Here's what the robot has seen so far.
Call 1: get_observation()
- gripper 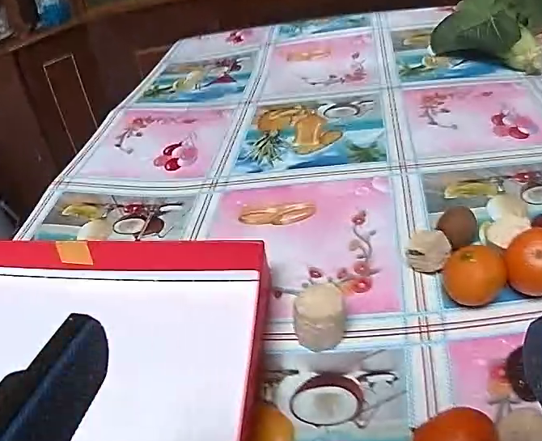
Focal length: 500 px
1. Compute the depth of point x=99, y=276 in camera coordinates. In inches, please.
11.9
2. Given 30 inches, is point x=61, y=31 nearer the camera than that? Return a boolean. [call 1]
false
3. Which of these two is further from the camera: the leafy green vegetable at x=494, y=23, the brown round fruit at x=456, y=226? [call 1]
leafy green vegetable
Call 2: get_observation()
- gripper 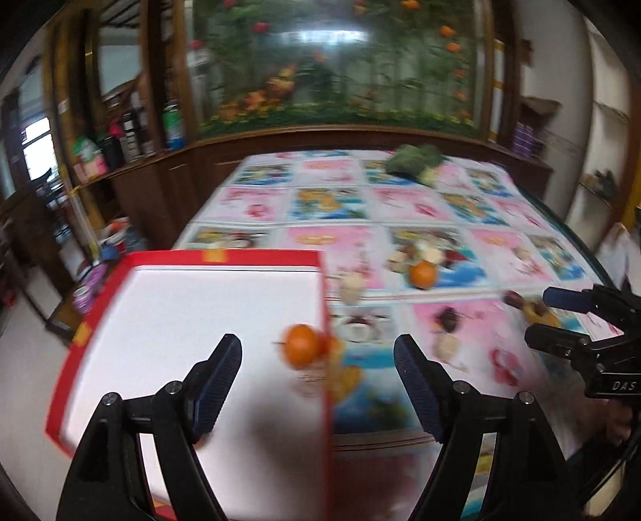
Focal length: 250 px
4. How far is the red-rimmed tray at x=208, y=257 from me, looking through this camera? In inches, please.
10.5
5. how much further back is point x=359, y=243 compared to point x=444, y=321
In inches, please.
4.0
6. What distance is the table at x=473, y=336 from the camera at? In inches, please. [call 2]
8.0
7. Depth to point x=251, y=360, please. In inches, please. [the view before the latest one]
8.3
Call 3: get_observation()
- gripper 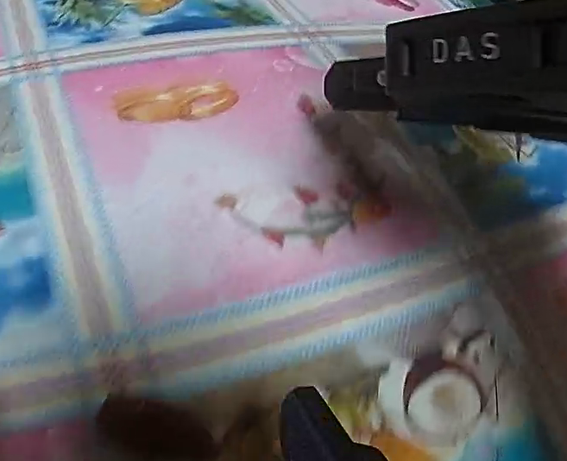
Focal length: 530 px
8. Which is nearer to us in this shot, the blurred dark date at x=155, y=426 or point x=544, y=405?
blurred dark date at x=155, y=426
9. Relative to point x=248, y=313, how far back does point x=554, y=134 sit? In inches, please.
1.2
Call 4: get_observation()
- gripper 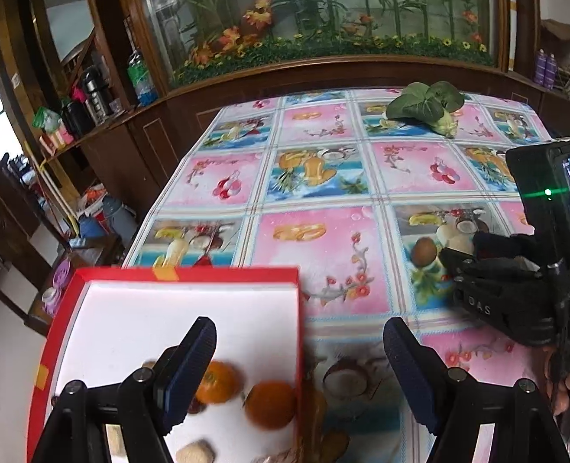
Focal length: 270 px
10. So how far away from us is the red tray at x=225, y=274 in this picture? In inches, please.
8.6
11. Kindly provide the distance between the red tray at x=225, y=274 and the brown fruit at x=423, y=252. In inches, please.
6.7
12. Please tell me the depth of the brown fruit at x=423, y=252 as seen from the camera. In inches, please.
8.1
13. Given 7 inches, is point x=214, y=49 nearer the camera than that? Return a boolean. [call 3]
false
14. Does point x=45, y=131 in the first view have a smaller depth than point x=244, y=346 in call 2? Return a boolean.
false
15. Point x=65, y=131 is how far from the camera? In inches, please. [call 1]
58.1
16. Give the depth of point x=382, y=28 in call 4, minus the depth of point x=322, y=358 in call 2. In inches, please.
29.4
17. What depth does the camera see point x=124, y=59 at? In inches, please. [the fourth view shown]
39.9
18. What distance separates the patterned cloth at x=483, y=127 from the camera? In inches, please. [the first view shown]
14.8
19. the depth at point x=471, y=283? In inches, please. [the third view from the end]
10.2
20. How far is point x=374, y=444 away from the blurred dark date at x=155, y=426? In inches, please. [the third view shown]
2.5
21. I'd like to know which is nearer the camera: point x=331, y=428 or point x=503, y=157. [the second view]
point x=331, y=428
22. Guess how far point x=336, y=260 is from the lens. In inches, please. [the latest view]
9.4
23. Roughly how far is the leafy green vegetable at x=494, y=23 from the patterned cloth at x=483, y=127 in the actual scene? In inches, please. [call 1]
5.9
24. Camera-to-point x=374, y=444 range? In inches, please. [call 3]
5.8
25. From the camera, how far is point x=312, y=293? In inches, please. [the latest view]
8.7
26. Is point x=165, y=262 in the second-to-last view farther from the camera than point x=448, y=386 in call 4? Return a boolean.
true
